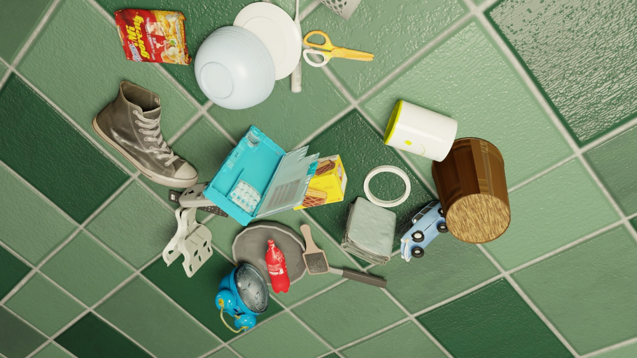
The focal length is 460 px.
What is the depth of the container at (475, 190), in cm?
80.2
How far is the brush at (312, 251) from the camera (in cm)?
98.4
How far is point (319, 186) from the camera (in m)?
0.869
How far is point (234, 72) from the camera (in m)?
0.766
